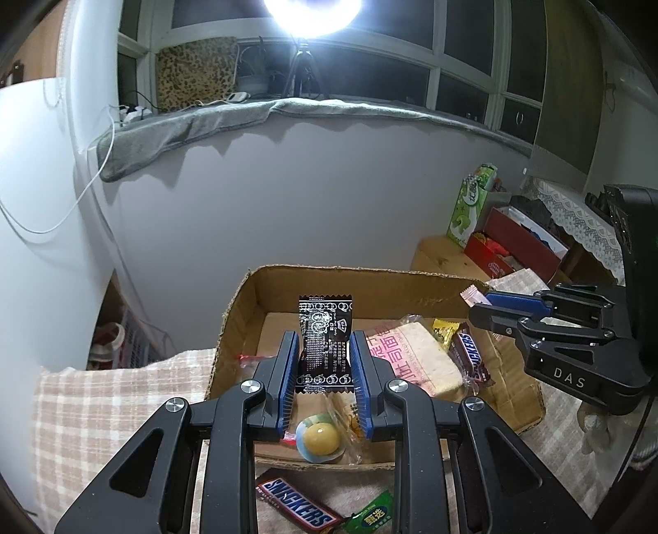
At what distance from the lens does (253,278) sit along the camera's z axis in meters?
0.233

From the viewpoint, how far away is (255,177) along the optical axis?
1.728ft

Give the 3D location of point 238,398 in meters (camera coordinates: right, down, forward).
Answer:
(-0.028, 0.040, 0.071)

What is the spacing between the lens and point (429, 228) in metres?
0.844

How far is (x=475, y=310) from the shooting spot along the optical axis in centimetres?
16.0

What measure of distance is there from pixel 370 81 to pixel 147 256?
53.29 inches

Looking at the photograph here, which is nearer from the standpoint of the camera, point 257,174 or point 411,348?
point 411,348

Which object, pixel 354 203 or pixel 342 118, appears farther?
pixel 354 203

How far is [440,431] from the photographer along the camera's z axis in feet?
0.211

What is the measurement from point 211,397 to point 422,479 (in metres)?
0.142

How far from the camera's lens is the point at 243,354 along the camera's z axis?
0.676ft

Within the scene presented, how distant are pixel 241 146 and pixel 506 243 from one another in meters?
0.845

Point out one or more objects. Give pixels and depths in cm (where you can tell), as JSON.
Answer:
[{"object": "round yellow sweet", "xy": [318, 437], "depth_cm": 15.0}, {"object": "cardboard box", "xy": [370, 283], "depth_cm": 24.7}, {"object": "green packet", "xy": [370, 513]}, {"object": "checked tablecloth", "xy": [103, 410]}, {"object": "black snack packet", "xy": [324, 345], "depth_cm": 11.8}]

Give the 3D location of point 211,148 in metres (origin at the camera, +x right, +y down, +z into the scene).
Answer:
(-0.237, -0.264, 0.448)

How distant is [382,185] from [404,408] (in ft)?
2.199

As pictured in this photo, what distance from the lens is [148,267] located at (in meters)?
0.550

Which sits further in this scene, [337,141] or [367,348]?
[337,141]

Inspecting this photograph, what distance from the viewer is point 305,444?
150 mm
